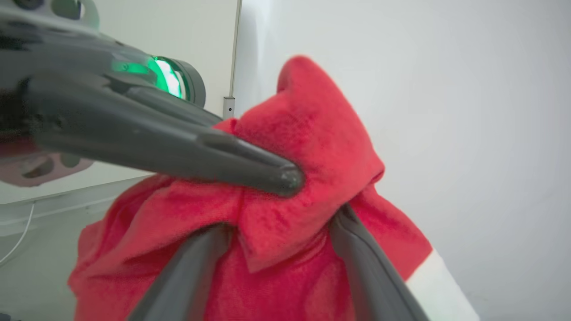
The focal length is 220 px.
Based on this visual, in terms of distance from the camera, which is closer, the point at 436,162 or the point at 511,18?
the point at 511,18

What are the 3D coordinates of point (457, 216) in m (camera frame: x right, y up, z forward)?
(0.403, -0.091, 0.494)

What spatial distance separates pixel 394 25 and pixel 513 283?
0.591 meters

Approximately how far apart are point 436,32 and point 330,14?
0.236m

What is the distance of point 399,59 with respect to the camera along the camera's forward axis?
436 millimetres

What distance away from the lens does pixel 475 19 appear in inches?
15.76

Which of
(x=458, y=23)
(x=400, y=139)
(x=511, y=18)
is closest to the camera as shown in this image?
(x=511, y=18)

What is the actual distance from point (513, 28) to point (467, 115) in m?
0.166

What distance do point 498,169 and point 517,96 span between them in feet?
0.458

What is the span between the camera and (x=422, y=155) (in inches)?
20.89

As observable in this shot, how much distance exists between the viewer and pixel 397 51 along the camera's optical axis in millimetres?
433

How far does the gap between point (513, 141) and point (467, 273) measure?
315 millimetres

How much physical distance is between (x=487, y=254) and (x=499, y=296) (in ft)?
0.326

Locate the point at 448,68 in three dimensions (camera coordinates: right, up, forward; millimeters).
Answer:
(356, 235, 455)

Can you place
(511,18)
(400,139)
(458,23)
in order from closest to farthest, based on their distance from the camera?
(511,18) → (458,23) → (400,139)

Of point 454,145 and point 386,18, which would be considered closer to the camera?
point 386,18

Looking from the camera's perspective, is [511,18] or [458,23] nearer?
[511,18]

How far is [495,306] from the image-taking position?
0.458m

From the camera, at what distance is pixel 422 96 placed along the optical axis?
50.4 centimetres

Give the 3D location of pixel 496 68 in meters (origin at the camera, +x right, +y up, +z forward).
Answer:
(0.407, 0.209, 0.392)

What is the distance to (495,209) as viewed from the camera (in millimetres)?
433

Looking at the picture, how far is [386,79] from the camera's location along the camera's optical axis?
0.452 m

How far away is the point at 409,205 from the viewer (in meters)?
0.578
